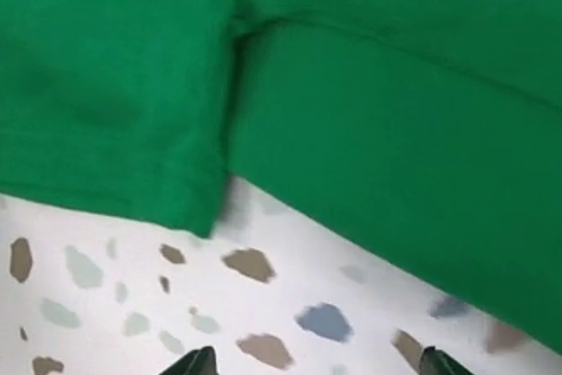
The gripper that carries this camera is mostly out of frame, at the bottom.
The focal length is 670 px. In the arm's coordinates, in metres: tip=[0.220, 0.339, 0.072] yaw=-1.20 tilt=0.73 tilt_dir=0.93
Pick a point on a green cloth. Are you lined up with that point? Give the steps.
Green cloth: at (557, 92)
Where the gripper would land if lowered vertically: (403, 298)
Error right in the image ≈ 0.041 m
Error up in the image ≈ 0.060 m
Image right, in the arm's axes = (cos(yaw), sin(yaw)) = (cos(-1.20), sin(-1.20)) = (0.362, -0.932)
Image up, in the arm's axes = (-sin(yaw), cos(yaw)) = (0.932, 0.362)
Move = error right · image right + error up · image up = 0.041 · (0.362, -0.932) + 0.060 · (0.932, 0.362) = (0.071, -0.016) m
Target = tip + move = (0.220, 0.339) + (0.071, -0.016) = (0.291, 0.323) m
Distance to move = √(0.071² + (-0.016)²) = 0.073 m
Lined up (within 0.02 m)? 0.073 ≥ 0.02, so no
